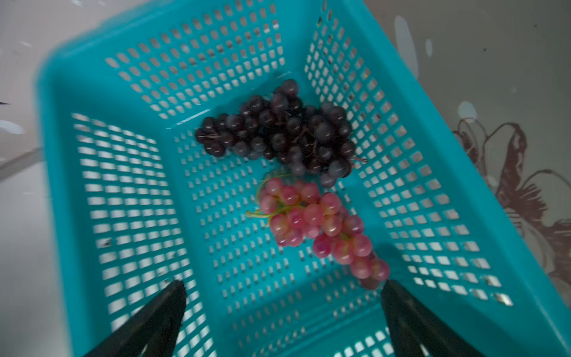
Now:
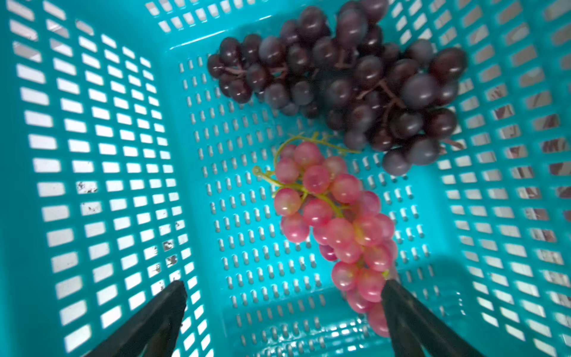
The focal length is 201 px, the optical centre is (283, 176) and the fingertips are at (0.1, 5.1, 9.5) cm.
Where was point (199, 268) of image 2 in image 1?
[199, 284]
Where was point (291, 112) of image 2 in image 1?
[255, 157]
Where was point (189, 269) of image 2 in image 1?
[191, 285]
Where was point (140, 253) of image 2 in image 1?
[141, 276]
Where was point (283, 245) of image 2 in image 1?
[262, 256]
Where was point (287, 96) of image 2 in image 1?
[248, 148]
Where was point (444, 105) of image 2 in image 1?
[347, 137]
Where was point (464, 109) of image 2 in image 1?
[359, 137]
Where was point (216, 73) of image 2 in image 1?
[201, 140]
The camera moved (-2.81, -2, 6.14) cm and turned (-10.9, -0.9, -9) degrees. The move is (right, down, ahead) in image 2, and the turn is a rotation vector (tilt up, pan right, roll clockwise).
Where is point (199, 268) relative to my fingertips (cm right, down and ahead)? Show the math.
Same point in image 1: (199, 284)
Lens distortion: small
Without the rotation = (199, 284) rotated by (10.9, 0.9, 9) degrees = (197, 226)
Shift in y = 226 - 268 = -42 px
Pixels from centre = 226 - 176 = 50 px
Depth = (focal length × move down - pixels from centre × move ahead) / shift = (201 × (-2) - 50 × 6.14) / (-42) = (-402 - 307) / (-42) = -709 / (-42) = 16.9 cm
Right of the camera ≈ -7.1 cm
Down from the camera ≈ 7.2 cm
Offset = (right, down, depth) - fingertips = (-7.1, 7.2, 16.9) - (0.1, 5.1, 9.5) = (-7.2, 2.1, 7.4) cm
If I closed now, would that point be between the fingertips? no
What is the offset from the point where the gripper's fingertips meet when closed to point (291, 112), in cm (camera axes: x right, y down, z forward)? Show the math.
Same point in image 1: (255, 157)
Lens distortion: small
Without the rotation = (255, 157) rotated by (10.9, 0.9, 9) degrees = (264, 113)
Shift in x = 264 - 291 = -27 px
Pixels from centre = 264 - 283 = -19 px
Depth = (focal length × move right - pixels from centre × move ahead) / shift = (201 × (-2.81) - (-19) × 6.14) / (-27) = (-564.81 - (-116.66)) / (-27) = -448.15 / (-27) = 16.6 cm
Right of the camera ≈ 0.7 cm
Down from the camera ≈ -5.0 cm
Offset = (right, down, depth) - fingertips = (0.7, -5.0, 16.6) - (0.1, 5.1, 9.5) = (0.6, -10.1, 7.1) cm
If I closed now, would that point be between the fingertips? no
